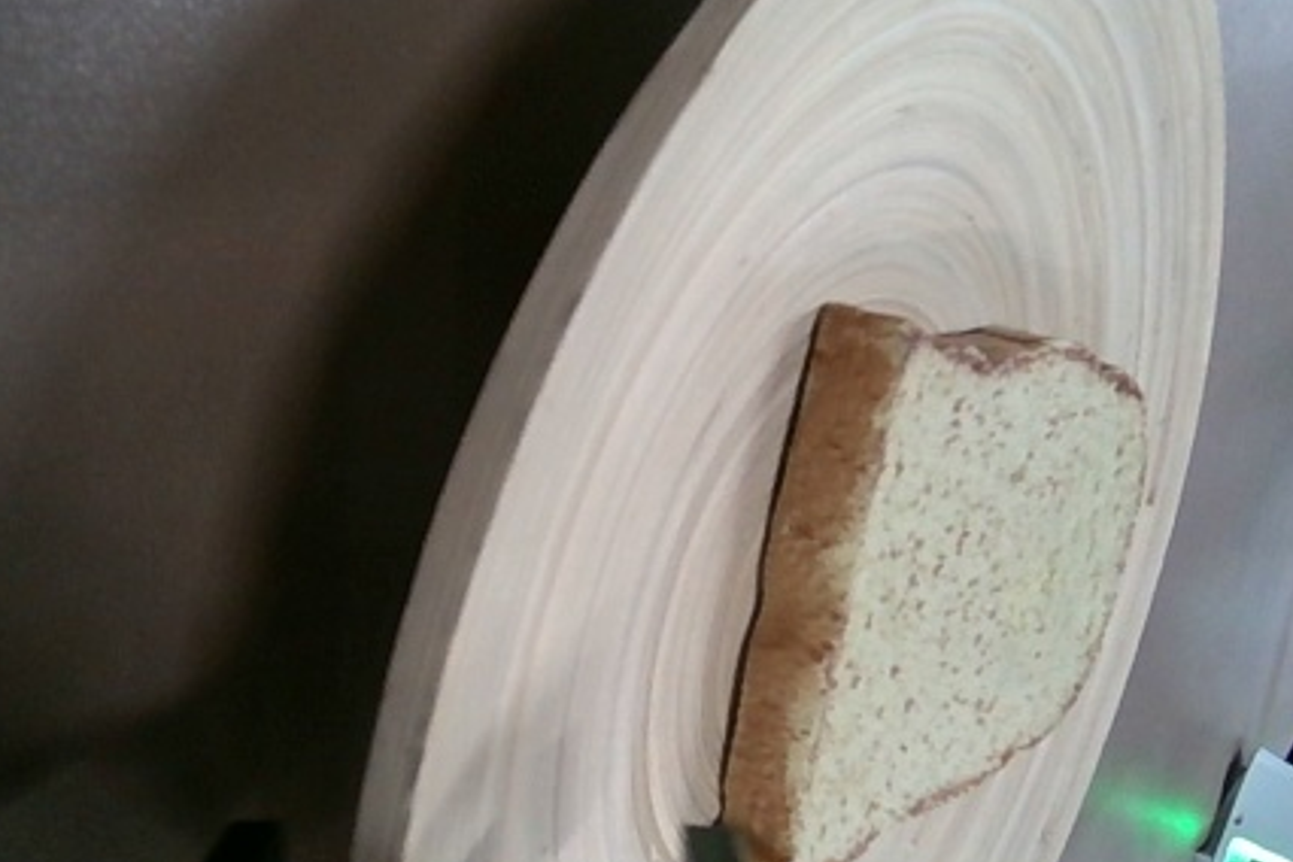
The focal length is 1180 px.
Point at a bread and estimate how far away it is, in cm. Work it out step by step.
Pixel: (954, 559)
Edges: (888, 833), (992, 328)
Size in the image = √((992 - 888)² + (833 - 328)²) = 516 px
Physical size ≈ 11.3 cm
Depth = focal length · physical size / size in the image = 1180 · 11.3 / 516 = 25.8 cm
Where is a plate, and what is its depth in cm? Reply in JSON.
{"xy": [1000, 107], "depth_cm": 22.9}
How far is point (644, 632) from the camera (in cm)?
20.1
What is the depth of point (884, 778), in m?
0.253
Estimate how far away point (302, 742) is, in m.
0.168
